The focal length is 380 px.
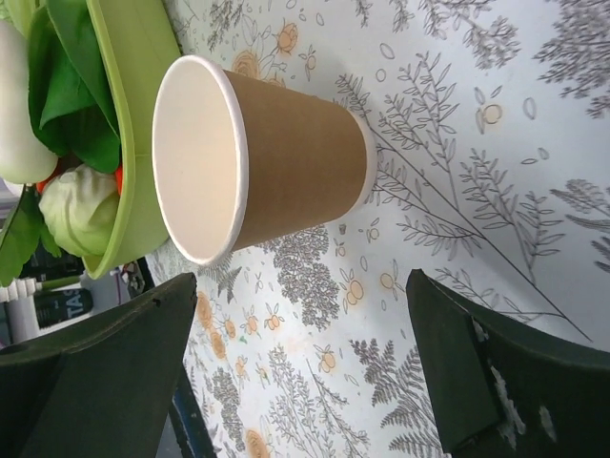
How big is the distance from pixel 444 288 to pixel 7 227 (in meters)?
0.38

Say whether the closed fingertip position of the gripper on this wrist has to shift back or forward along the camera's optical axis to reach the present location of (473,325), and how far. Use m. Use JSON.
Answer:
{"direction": "back", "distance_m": 0.057}

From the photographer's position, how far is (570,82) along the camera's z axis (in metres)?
0.13

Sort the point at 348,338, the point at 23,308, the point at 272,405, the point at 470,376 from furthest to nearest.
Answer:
the point at 23,308
the point at 272,405
the point at 348,338
the point at 470,376

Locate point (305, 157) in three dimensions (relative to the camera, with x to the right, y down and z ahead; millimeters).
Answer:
(0, -31, 157)

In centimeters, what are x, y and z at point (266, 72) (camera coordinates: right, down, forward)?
(-2.7, -11.2, 26.1)

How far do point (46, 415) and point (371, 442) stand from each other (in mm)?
212

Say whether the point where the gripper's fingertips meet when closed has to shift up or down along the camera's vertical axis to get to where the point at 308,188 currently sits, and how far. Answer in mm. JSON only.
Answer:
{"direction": "up", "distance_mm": 38}

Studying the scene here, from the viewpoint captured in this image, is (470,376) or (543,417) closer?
(543,417)

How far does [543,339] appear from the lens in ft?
0.27

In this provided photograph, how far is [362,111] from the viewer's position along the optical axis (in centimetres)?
20.2

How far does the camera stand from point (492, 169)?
0.15 meters

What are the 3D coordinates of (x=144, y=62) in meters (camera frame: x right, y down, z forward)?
(-0.132, -0.140, 0.304)

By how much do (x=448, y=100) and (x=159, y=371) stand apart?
0.16 metres

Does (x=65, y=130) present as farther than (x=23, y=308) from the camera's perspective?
No

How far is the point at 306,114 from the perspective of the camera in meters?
0.16

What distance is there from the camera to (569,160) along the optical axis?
13.4 cm

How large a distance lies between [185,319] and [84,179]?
0.27 meters

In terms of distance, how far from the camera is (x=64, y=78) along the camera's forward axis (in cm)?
27.3

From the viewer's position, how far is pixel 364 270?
0.710ft

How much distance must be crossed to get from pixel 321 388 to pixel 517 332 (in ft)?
0.65

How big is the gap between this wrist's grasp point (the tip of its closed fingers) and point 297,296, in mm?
122

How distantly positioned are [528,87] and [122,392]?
16.7cm

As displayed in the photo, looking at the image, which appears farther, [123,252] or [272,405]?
[123,252]

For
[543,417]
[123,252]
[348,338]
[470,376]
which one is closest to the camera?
[543,417]

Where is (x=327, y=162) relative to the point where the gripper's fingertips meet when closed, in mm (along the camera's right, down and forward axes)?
(11, -51, 19)

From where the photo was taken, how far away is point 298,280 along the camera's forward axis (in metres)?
0.26
